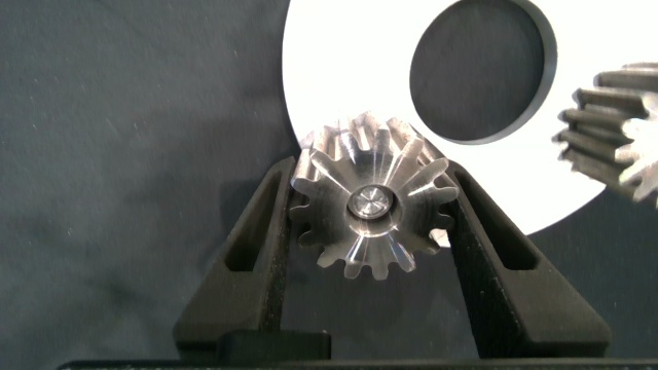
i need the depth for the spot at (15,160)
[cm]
About 14.3 cm.
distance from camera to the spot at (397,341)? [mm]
About 171 mm.
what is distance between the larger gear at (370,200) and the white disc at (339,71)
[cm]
Around 4.9 cm.
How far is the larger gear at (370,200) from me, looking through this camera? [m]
Close to 0.099 m.
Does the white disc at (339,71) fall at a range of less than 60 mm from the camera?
No
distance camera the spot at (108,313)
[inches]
Roughly 6.6 in from the viewpoint.
